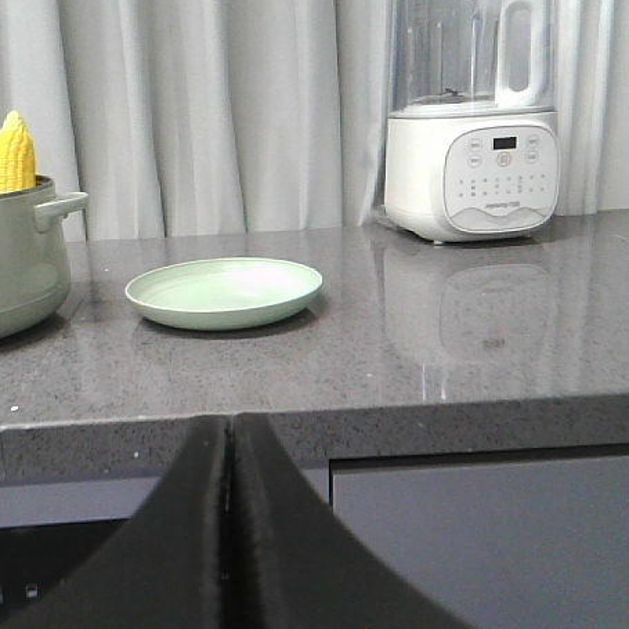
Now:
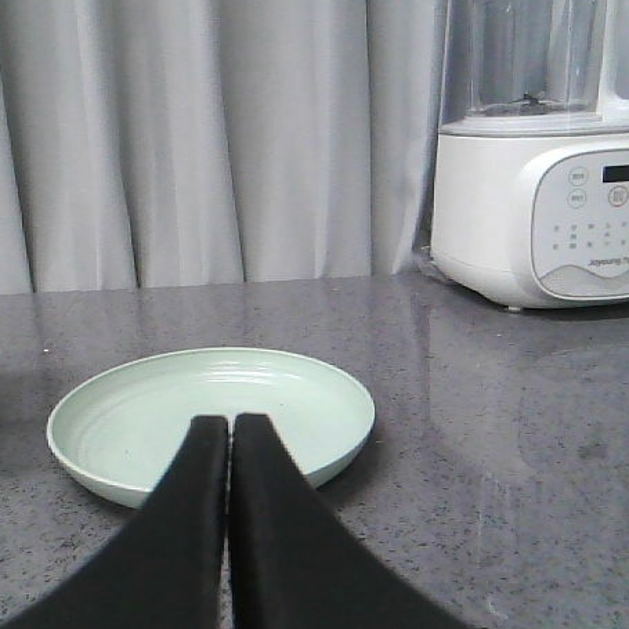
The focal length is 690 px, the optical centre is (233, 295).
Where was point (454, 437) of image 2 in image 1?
[373, 302]
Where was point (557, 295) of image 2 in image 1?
[463, 229]
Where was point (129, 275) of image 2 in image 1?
[159, 228]
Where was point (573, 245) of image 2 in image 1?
[473, 194]
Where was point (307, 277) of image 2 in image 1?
[293, 228]
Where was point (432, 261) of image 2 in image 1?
[386, 215]
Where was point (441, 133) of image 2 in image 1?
[389, 118]
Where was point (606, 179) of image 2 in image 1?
[495, 147]
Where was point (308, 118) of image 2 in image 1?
[293, 108]
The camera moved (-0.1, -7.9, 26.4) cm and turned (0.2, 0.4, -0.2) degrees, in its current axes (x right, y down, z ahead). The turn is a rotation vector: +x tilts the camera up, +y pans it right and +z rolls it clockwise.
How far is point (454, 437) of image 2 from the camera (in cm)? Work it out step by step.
In image 1: (373, 302)
Lens distortion: small
Corrected for the turn = (373, 302) rotated by (-0.2, -0.4, 0.2) degrees = (368, 305)
Shift in y = 305 - 437 = -132 px
Pixels from centre = 305 - 295 = 10 px
Depth = (focal length * move down - pixels from centre * move ahead) / shift = (690 * (-7.9) - 10 * 26.4) / (-132) = (-5451 - 264) / (-132) = -5715 / (-132) = 43.3 cm
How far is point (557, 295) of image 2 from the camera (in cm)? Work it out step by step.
In image 1: (463, 229)
Lens distortion: small
Corrected for the turn = (463, 229) rotated by (-0.2, -0.4, 0.2) degrees = (458, 232)
Shift in x = 458 - 557 = -99 px
Pixels from centre = 458 - 233 = 225 px
Depth = (focal length * move right - pixels from centre * move ahead) / shift = (690 * (-0.1) - 225 * 26.4) / (-99) = (-69 - 5940) / (-99) = -6009 / (-99) = 60.7 cm
